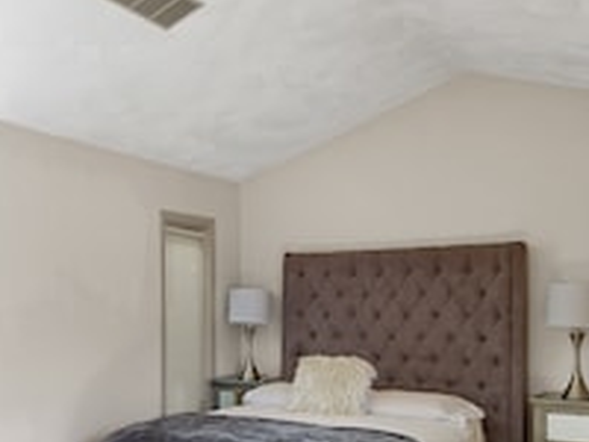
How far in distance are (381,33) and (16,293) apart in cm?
239

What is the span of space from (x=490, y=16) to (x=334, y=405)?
87.5 inches

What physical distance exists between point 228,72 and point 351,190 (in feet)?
5.38

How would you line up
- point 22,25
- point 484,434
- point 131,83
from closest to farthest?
point 22,25 < point 131,83 < point 484,434

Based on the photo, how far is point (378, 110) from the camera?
5.61 meters

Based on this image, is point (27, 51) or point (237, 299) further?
point (237, 299)

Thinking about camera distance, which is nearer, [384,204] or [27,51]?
[27,51]

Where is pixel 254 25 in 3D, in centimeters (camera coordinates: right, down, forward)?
(-22, -94, 400)

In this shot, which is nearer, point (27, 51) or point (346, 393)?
point (27, 51)

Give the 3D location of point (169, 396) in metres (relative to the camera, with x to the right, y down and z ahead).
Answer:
(-0.87, 1.20, 5.31)

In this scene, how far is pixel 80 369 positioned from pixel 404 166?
2525 millimetres

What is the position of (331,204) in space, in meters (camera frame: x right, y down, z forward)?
(0.22, -0.10, 5.79)

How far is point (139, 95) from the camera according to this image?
14.2 ft

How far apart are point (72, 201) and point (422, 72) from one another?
229 centimetres

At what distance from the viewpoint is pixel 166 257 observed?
534 cm

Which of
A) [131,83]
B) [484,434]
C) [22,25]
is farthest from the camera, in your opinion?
[484,434]

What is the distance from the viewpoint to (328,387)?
15.6ft

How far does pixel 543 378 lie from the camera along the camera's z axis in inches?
202

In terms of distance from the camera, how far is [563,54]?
4.37 m

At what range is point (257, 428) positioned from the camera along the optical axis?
409 centimetres

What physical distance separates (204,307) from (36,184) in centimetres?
186

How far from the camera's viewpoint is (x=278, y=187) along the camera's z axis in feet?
19.7

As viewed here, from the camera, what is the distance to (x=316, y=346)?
5.59 metres
